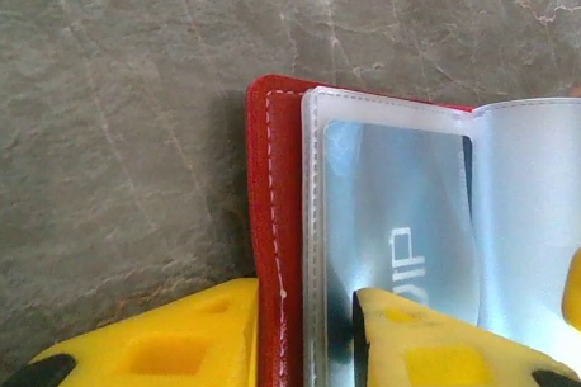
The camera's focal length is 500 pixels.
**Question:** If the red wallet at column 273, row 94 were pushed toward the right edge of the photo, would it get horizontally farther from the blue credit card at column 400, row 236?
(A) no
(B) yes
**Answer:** A

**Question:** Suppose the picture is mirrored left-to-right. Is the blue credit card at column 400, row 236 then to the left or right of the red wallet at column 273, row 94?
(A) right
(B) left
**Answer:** B

